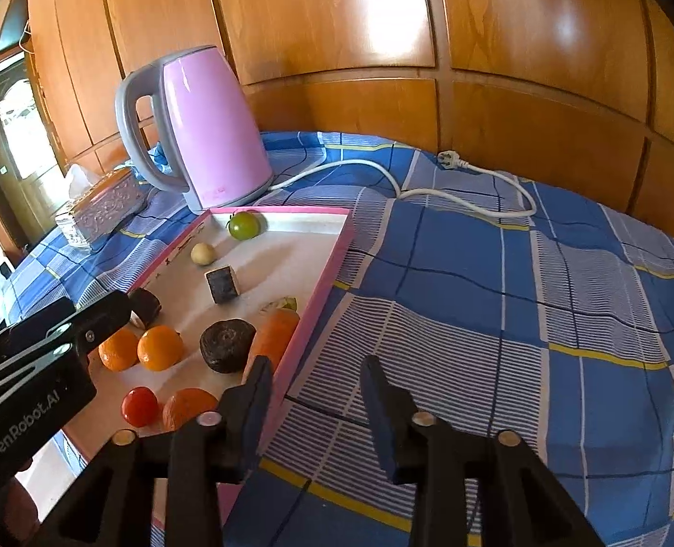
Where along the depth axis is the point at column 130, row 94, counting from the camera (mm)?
The point at column 130, row 94 is at a depth of 231 mm.
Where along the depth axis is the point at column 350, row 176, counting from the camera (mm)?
The point at column 350, row 176 is at a depth of 401 mm.
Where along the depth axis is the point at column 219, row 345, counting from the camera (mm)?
The point at column 219, row 345 is at a depth of 185 mm.
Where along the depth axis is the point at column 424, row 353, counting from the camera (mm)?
The point at column 424, row 353 is at a depth of 196 mm.
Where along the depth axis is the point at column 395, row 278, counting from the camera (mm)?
The point at column 395, row 278 is at a depth of 255 mm.
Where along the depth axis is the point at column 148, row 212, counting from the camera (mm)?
The point at column 148, row 212 is at a depth of 459 mm.
